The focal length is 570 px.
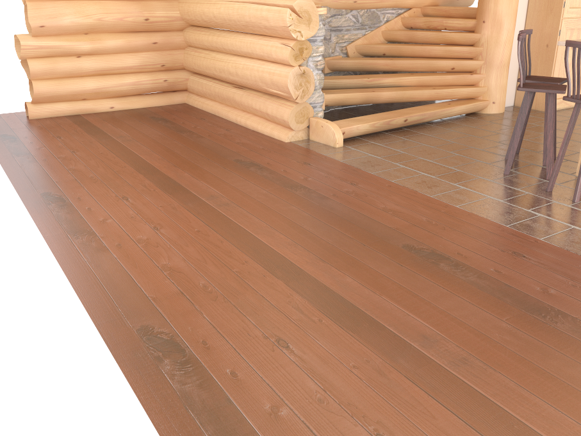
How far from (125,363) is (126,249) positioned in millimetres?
1373

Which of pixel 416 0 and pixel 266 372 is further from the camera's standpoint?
pixel 416 0

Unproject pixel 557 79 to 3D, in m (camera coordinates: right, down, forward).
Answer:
(2.74, -1.42, 5.76)

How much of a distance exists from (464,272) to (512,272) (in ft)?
1.02

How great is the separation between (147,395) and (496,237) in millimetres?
2780

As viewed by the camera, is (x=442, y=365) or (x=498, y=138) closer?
(x=442, y=365)

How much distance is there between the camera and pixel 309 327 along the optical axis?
3109 millimetres

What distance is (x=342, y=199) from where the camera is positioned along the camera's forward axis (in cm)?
500

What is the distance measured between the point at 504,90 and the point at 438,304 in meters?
5.97

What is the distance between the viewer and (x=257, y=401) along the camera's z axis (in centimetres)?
255

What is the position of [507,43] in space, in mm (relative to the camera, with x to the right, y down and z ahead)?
(3085, -2487, 8028)

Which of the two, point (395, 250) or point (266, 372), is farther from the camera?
point (395, 250)

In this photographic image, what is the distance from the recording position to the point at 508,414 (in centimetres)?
245

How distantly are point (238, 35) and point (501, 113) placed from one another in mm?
3975

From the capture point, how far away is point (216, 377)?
2717mm

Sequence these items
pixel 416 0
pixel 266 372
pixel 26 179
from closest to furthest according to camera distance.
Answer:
pixel 266 372 < pixel 26 179 < pixel 416 0

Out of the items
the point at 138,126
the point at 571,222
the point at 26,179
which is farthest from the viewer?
the point at 138,126

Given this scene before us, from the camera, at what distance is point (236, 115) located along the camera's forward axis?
782cm

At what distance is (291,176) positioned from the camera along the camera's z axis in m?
5.62

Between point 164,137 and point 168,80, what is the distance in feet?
7.19

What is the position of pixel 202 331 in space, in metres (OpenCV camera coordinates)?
(-0.48, 0.61, 3.09)

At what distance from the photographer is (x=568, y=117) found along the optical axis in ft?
26.4

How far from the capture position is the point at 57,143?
22.6 feet
